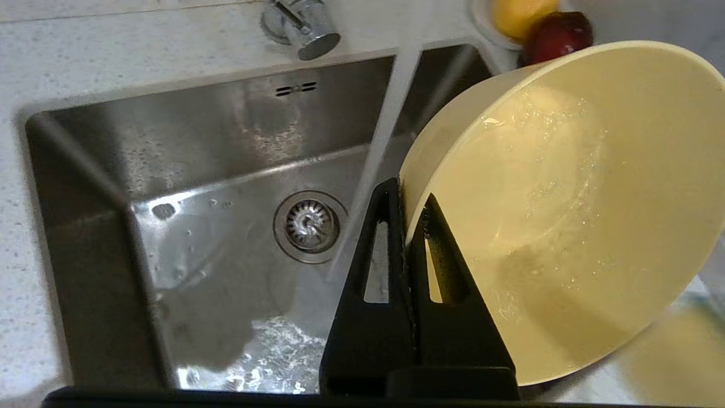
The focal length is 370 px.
The real width of the drain strainer at (310, 216) is roughly 10 centimeters.
Looking through the camera, the drain strainer at (310, 216) is about 57 centimeters away.
